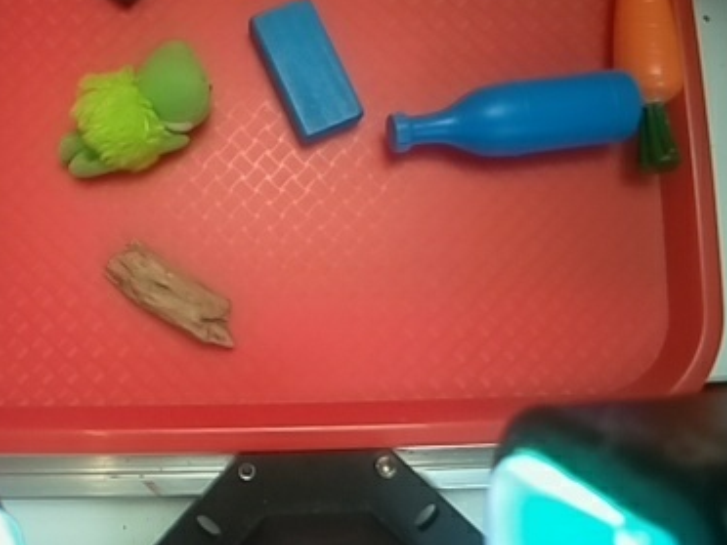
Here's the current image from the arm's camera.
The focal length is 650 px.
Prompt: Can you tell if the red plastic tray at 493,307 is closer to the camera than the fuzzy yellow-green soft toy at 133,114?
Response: No.

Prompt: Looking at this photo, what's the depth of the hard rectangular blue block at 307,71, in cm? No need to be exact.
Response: About 28 cm.

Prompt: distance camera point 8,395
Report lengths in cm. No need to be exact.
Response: About 26 cm.

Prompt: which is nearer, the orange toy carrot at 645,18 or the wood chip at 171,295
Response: The wood chip.

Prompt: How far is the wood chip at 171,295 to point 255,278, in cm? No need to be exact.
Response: About 4 cm.

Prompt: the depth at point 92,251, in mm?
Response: About 273 mm.

